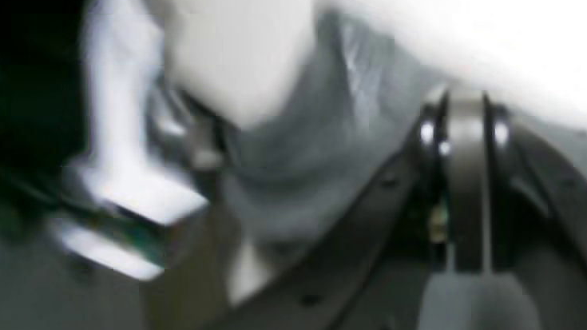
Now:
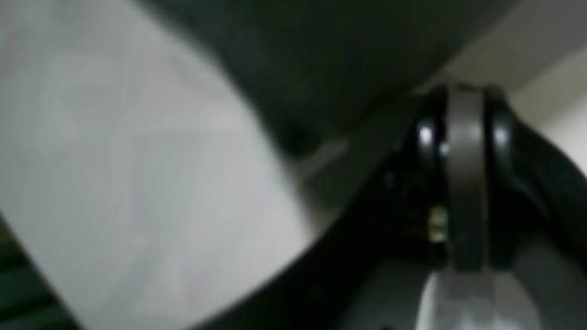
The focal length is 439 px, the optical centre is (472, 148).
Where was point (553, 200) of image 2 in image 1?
on the gripper
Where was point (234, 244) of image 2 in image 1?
out of view
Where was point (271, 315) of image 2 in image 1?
on the gripper
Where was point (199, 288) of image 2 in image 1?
out of view
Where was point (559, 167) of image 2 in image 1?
on the gripper
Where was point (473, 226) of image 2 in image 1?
on the gripper
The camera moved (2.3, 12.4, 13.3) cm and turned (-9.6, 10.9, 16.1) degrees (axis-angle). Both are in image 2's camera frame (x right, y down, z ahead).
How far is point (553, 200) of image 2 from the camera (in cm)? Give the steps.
In image 1: it moves with the camera, so can't triangulate
Depth by eye ~ 7.5 cm
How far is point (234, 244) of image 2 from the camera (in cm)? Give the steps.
In image 1: out of view, so can't triangulate
Depth by eye ~ 13.5 cm
